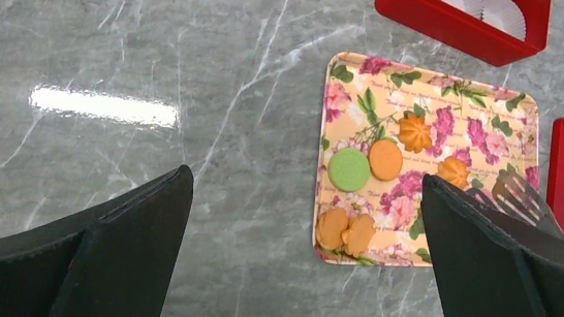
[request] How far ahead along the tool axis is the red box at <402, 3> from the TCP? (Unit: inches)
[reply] The red box at <402, 3> is 11.6 inches ahead.
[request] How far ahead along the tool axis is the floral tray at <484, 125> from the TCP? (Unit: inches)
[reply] The floral tray at <484, 125> is 9.5 inches ahead.
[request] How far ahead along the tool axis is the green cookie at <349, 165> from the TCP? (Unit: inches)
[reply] The green cookie at <349, 165> is 6.1 inches ahead.
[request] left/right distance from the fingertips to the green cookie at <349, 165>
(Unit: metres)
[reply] Close to 0.032 metres to the right.
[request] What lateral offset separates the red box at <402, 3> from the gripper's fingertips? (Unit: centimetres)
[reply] About 8.7 centimetres to the right, I think.
